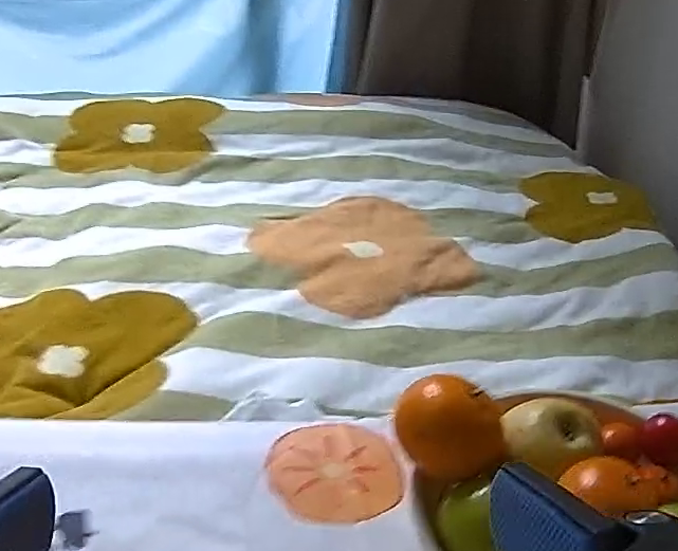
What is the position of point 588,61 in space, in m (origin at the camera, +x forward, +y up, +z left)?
(1.555, 0.446, -0.527)

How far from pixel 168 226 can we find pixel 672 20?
950 mm

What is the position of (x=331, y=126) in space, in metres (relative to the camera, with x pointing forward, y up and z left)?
(1.319, 0.252, 0.011)

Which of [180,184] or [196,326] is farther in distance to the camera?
[180,184]

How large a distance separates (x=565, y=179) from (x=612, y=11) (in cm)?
45.3

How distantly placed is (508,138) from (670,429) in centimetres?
103.3

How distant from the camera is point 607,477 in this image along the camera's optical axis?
14.54 inches

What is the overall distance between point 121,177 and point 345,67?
681 mm

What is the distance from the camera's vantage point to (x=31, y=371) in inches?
30.83

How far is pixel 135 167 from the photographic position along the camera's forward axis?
1.178 m

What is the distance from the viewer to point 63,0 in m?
1.512

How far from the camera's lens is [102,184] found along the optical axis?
1.131 m

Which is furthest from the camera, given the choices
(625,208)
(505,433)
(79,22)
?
(79,22)

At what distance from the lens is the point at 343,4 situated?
1582mm

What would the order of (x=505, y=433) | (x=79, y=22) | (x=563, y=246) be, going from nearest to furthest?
(x=505, y=433) → (x=563, y=246) → (x=79, y=22)

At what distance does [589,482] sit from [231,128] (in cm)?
101.8

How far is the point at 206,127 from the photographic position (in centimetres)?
127.8

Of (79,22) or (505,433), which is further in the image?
(79,22)

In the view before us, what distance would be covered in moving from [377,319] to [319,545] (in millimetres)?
516

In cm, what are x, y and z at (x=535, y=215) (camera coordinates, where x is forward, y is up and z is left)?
(116.3, 9.1, -29.7)

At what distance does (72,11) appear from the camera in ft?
5.013

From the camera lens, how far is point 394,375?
83.5cm

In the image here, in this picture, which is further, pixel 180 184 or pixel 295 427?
pixel 180 184
